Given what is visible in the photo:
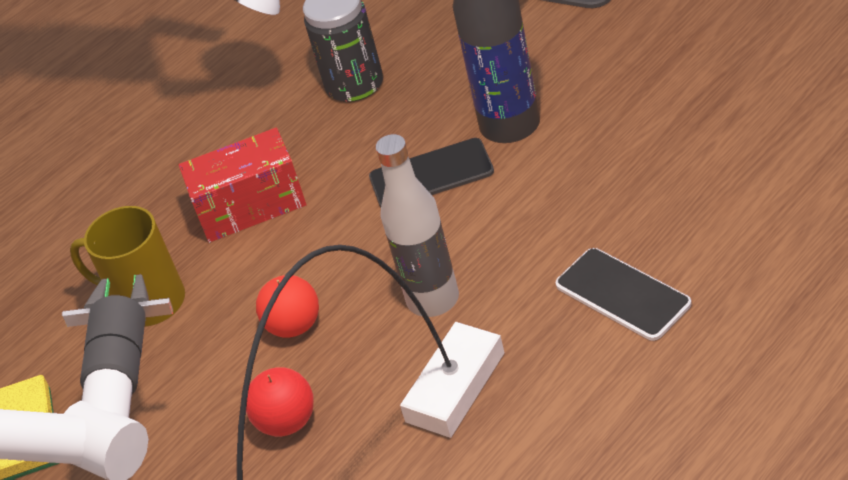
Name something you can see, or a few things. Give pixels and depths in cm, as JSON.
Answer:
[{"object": "jar", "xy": [343, 48], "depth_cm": 192.6}, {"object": "mug", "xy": [143, 260], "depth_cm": 171.9}]

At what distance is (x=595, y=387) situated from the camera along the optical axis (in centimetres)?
160.0

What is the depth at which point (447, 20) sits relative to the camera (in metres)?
2.074

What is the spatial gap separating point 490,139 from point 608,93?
0.158 m

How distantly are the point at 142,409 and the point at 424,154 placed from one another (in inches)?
18.17

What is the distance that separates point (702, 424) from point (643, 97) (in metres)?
0.501

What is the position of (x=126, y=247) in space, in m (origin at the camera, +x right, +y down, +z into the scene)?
(-0.343, 0.009, 1.798)

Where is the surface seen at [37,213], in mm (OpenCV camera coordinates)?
(-486, -33, 1958)

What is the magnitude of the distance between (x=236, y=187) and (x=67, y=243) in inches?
9.60

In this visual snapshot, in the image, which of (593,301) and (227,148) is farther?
(227,148)

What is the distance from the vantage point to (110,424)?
1.423m

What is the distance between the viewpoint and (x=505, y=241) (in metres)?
1.769

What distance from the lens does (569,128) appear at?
1881 millimetres

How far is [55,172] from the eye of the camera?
2.008 meters

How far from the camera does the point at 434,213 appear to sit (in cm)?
162.4

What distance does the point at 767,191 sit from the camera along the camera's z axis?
1746 mm

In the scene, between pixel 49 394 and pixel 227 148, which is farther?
pixel 227 148
